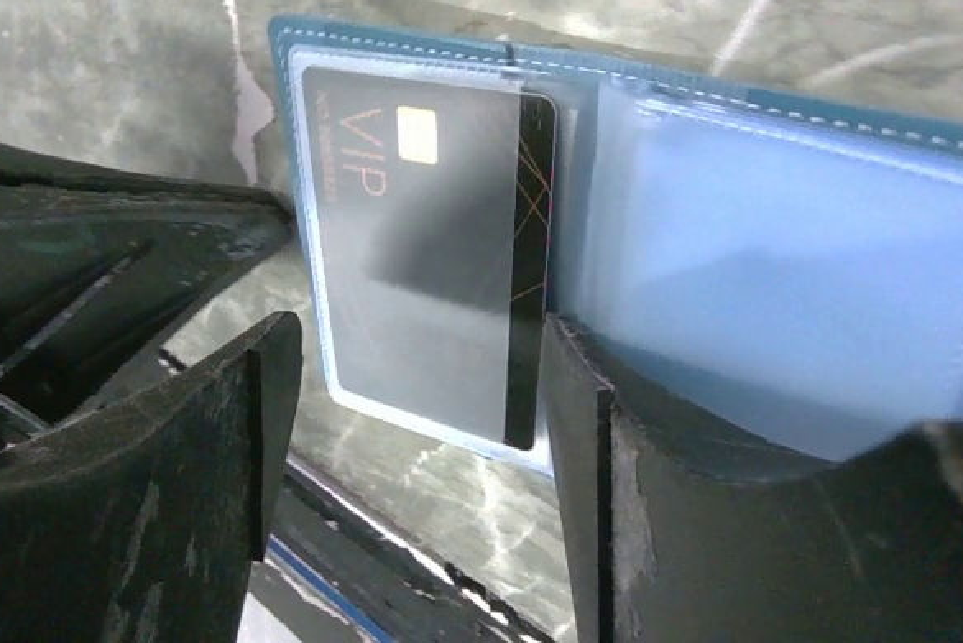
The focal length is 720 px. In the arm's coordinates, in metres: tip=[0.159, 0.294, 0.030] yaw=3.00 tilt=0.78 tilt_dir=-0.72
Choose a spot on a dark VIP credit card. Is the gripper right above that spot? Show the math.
Dark VIP credit card: pixel (428, 173)
Going straight down, the gripper lands at: (455, 311)
Offset right in the image ≈ -0.006 m
Offset up in the image ≈ 0.032 m
Image right, in the arm's axes = (cos(yaw), sin(yaw)) = (cos(3.00), sin(3.00)) = (-0.990, 0.141)
Image up, in the arm's axes = (-sin(yaw), cos(yaw)) = (-0.141, -0.990)
Move = offset right × image right + offset up × image up = -0.006 × (-0.990, 0.141) + 0.032 × (-0.141, -0.990) = (0.001, -0.033) m
Target = tip + move = (0.159, 0.294) + (0.001, -0.033) = (0.160, 0.261) m
Distance to move = √(0.001² + (-0.033)²) = 0.033 m
Lined up (within 0.02 m)? 0.033 ≥ 0.02, so no
